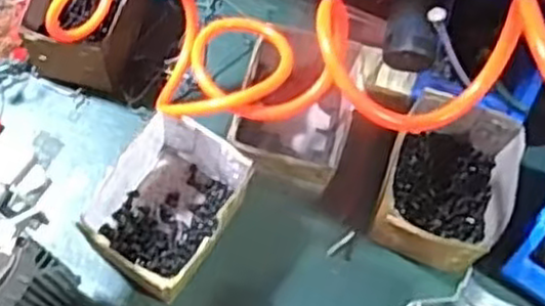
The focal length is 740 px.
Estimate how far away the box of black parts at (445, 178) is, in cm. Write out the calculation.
Edge pixels: (482, 104), (435, 270)
Physical size ≈ 17.0 cm
Size in pixels = √((482 - 435)² + (270 - 104)²) = 173 px
Distance from the camera = focal length × physical size / size in pixels = 740 × 17.0 / 173 = 72.7 cm
